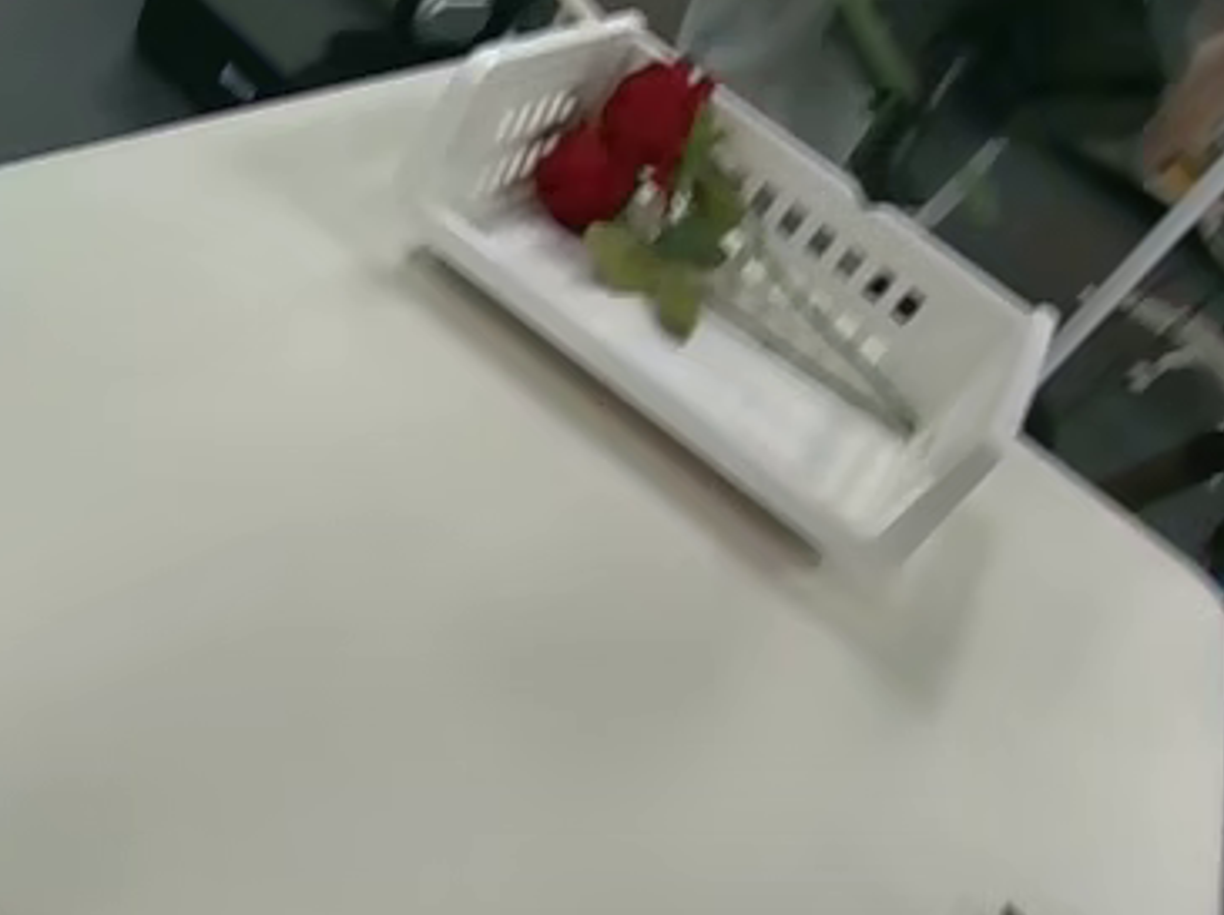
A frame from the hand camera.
> From this photo, how wide is the red bloom at column 655, row 115?
a: 8 cm
b: 6 cm
b
> The red bloom at column 655, row 115 vs the green stem at column 883, row 62, which is nearer the lens?
a: the green stem
b: the red bloom
a
